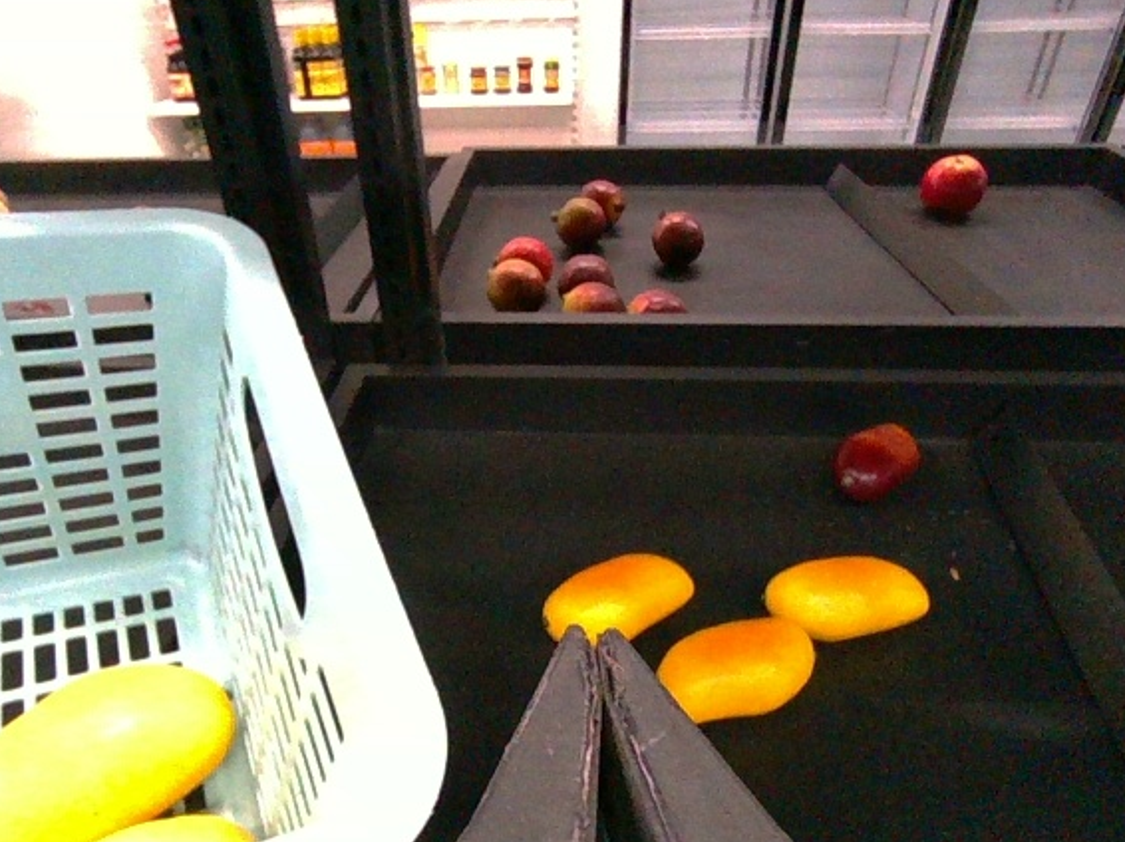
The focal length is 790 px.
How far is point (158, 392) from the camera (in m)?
0.366
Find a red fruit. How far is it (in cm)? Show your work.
Position in the image: (879, 459)
Edges: (856, 433), (894, 489)
Size in pixels = sqrt((894 - 856)^2 + (489 - 433)^2) = 68 px
Real size ≈ 6.4 cm
Depth = focal length * real size / size in pixels = 790 * 6.4 / 68 = 74.4 cm
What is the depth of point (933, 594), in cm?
65.0
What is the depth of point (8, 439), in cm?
35.2
